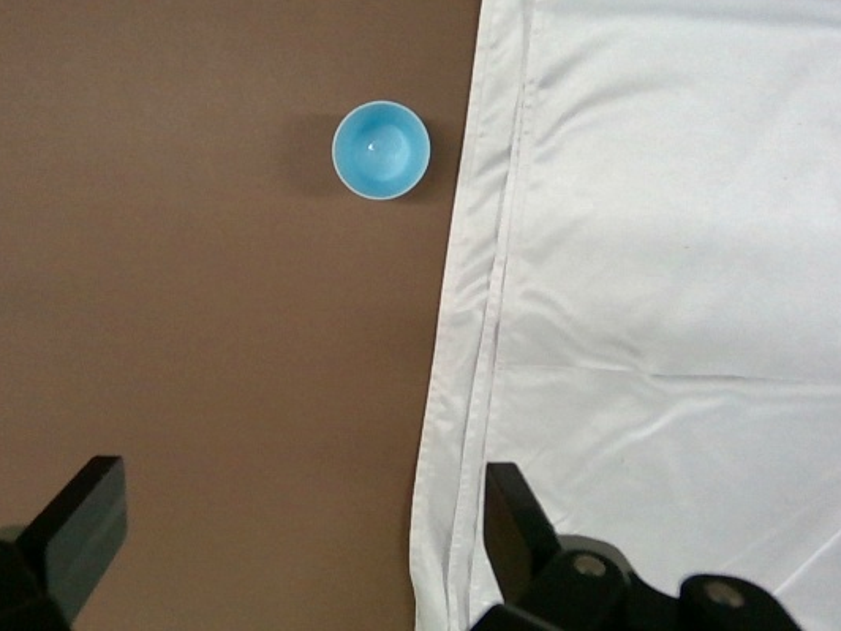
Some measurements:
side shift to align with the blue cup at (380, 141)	4 centimetres right
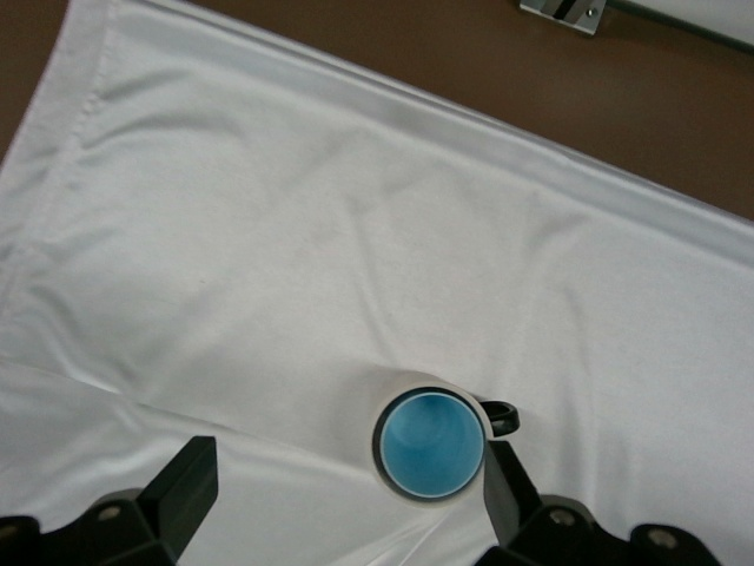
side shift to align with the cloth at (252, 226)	11 centimetres left
